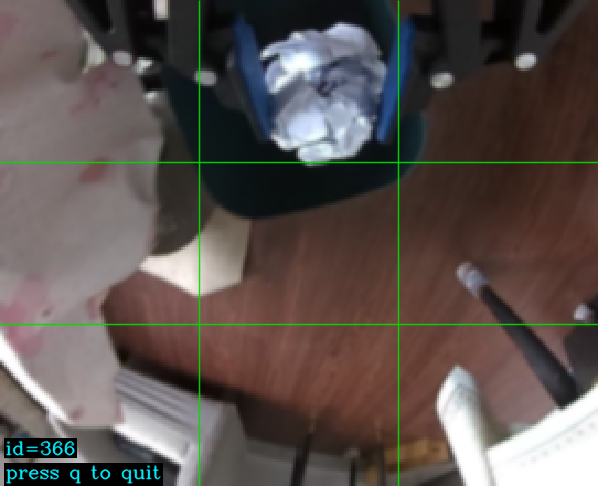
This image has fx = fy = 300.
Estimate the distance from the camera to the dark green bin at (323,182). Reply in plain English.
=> Somewhere near 32.4 cm.
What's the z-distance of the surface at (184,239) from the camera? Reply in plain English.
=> The surface at (184,239) sits about 52.9 cm away.
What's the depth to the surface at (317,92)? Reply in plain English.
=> Roughly 9.8 cm from the viewpoint.
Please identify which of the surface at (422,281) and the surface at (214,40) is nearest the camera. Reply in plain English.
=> Pretty sure it's the surface at (214,40).
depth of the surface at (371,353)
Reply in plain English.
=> Its depth is about 79.7 cm.
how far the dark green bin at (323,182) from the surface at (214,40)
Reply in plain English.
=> That's roughly 26.9 cm.
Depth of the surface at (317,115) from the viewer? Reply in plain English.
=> Looks like 10.6 cm.
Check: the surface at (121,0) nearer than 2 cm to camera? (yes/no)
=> no
